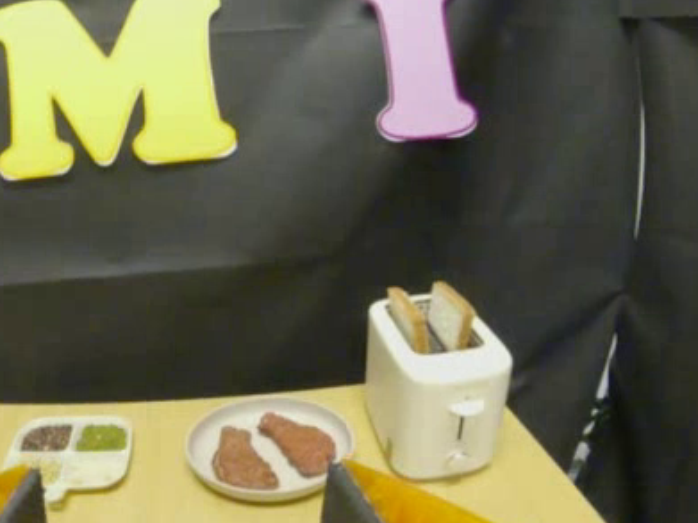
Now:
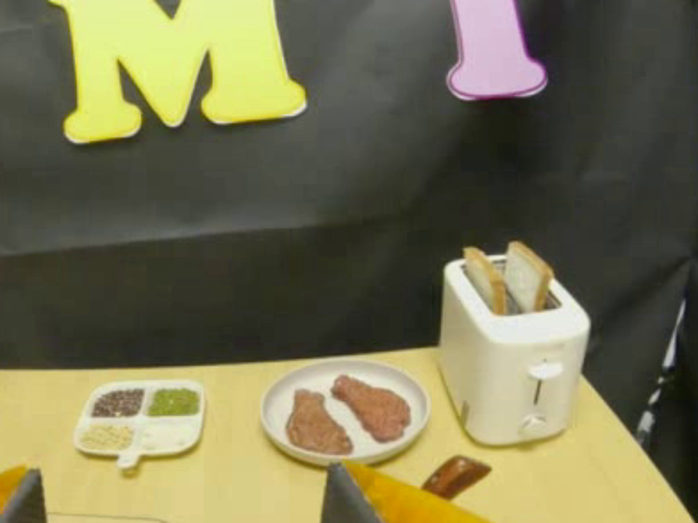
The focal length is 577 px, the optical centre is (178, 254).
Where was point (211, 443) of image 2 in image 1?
[138, 478]
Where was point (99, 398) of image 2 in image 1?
[27, 433]
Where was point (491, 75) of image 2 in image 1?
[421, 117]
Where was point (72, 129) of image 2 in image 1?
[5, 166]
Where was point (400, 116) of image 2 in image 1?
[330, 157]
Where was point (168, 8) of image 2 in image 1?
[105, 46]
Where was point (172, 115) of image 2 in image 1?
[104, 154]
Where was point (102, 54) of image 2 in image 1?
[37, 91]
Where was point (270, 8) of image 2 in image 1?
[205, 48]
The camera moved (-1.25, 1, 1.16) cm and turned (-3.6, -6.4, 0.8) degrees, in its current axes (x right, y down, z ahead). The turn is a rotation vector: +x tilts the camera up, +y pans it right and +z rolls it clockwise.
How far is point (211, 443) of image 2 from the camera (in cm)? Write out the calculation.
Same point in image 1: (138, 478)
Lens distortion: too large to triangulate
Depth ≈ 64.5 cm
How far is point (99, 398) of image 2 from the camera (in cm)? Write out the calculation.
Same point in image 1: (27, 433)
Lens distortion: too large to triangulate
Depth ≈ 75.2 cm
